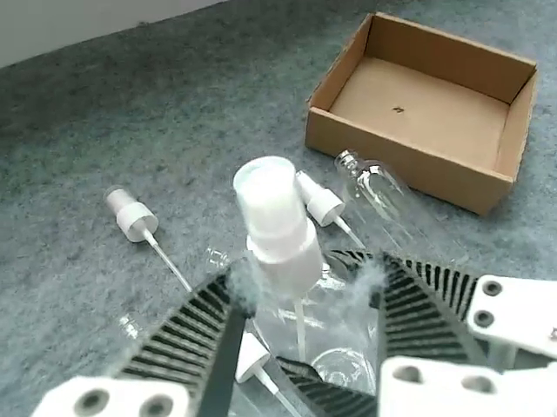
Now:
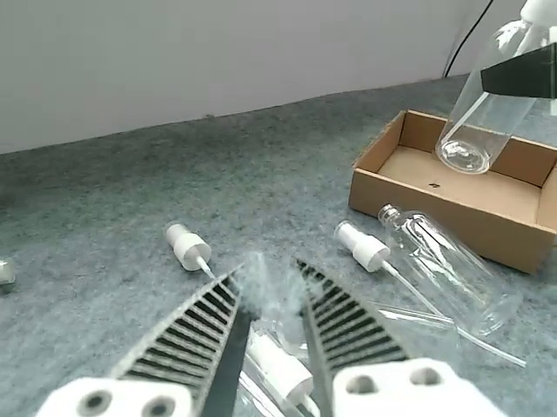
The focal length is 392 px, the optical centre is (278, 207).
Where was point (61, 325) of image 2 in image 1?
[11, 317]
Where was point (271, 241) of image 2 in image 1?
[222, 197]
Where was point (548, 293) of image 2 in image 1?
[496, 236]
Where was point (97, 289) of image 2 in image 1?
[41, 272]
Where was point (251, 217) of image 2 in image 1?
[200, 167]
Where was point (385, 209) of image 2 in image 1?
[343, 156]
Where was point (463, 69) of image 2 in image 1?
out of view
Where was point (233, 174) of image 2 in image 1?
[178, 108]
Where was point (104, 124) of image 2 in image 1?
[17, 50]
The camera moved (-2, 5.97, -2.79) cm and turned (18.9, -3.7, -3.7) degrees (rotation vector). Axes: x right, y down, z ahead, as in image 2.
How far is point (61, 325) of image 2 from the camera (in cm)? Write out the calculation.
Match in image 1: (11, 317)
Lens distortion: small
Corrected for the turn = (11, 317) rotated by (-18.9, 3.7, 3.7) degrees = (-2, 447)
Disparity in y = 447 - 325 = 122 px
Pixels from centre = 447 - 207 = 240 px
Depth = (focal length * move down - pixels from centre * move ahead) / disparity = (392 * 5.97 - 240 * (-2.79)) / 122 = (2340.24 - (-669.6)) / 122 = 3009.84 / 122 = 24.7 cm
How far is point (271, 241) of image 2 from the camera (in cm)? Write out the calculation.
Match in image 1: (222, 197)
Lens distortion: small
Corrected for the turn = (222, 197) rotated by (-18.9, 3.7, 3.7) degrees = (242, 327)
Disparity in y = 327 - 241 = 86 px
Pixels from centre = 327 - 207 = 120 px
Depth = (focal length * move down - pixels from centre * move ahead) / disparity = (392 * 5.97 - 120 * (-2.79)) / 86 = (2340.24 - (-334.8)) / 86 = 2675.04 / 86 = 31.1 cm
